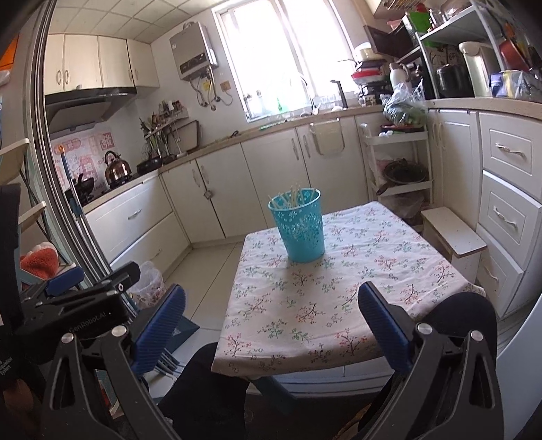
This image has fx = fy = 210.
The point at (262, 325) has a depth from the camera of 37.6 centimeters.
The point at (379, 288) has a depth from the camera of 36.6 centimeters.
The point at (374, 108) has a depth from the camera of 104.2 centimeters.
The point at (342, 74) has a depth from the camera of 143.5 centimeters.
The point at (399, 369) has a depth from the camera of 5.8 centimeters.
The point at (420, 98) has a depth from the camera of 73.9 centimeters.
